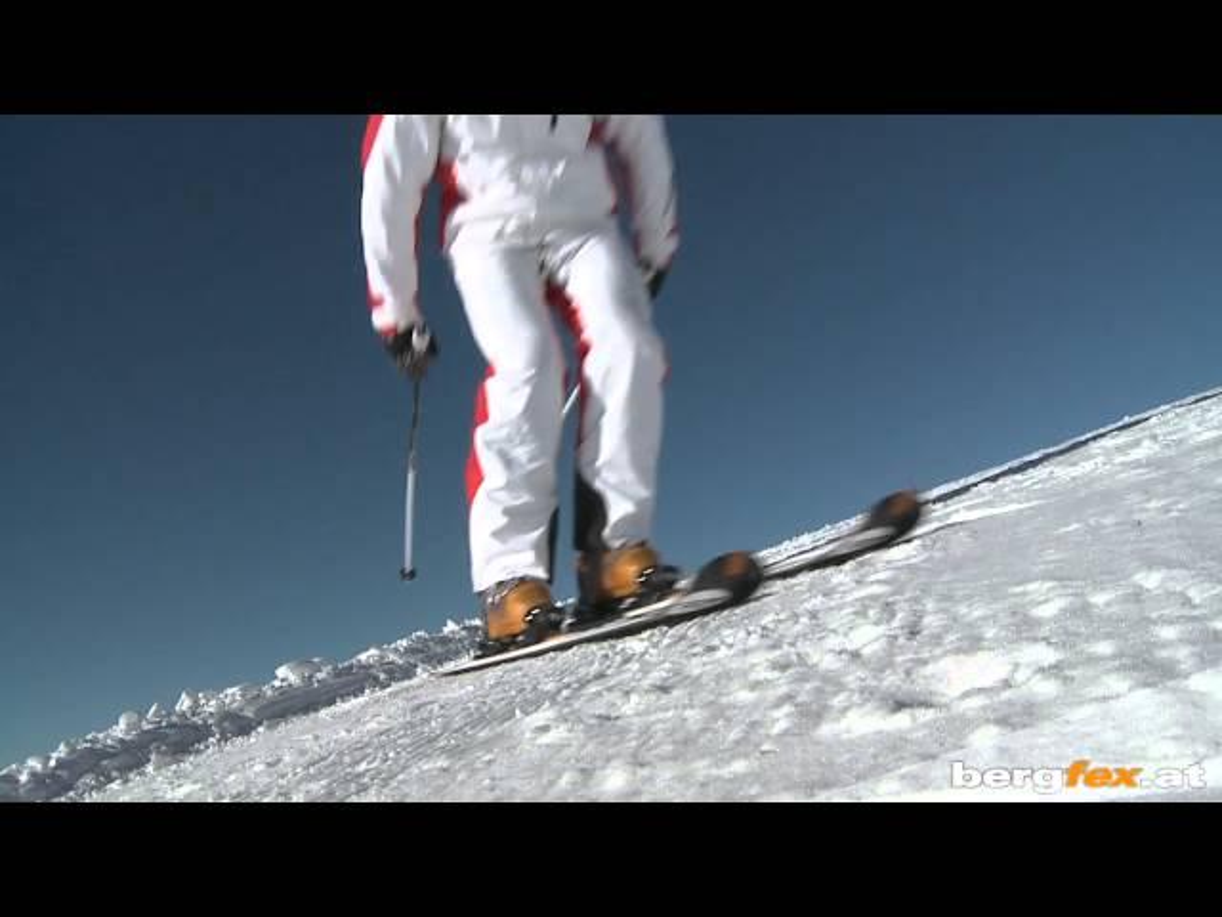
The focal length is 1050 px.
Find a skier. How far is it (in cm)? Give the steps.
Location: (510, 306)
Edges: (503, 115), (587, 612)
Span in the image = √((587 − 503)² + (612 − 115)²) = 504 px
Physical span ≈ 117.7 cm
Depth = focal length × physical span ÷ span in the image = 1050 × 117.7 ÷ 504 = 245.2 cm
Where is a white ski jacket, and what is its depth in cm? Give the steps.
Location: (506, 188)
Edges: (361, 211), (671, 161)
Span in the image = √((671 − 361)² + (211 − 161)²) = 314 px
Physical span ≈ 75.2 cm
Depth = focal length × physical span ÷ span in the image = 1050 × 75.2 ÷ 314 = 251.5 cm
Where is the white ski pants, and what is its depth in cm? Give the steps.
Location: (537, 398)
Edges: (548, 577), (564, 234)
Span in the image = √((564 − 548)² + (577 − 234)²) = 343 px
Physical span ≈ 78.6 cm
Depth = focal length × physical span ÷ span in the image = 1050 × 78.6 ÷ 343 = 240.6 cm
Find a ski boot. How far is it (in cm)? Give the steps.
Location: (621, 581)
Edges: (577, 595), (676, 568)
Span in the image = √((676 − 577)² + (595 − 568)²) = 103 px
Physical span ≈ 23.3 cm
Depth = focal length × physical span ÷ span in the image = 1050 × 23.3 ÷ 103 = 237.5 cm
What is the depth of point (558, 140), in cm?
252.5
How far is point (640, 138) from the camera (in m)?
2.763
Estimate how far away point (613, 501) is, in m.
2.415
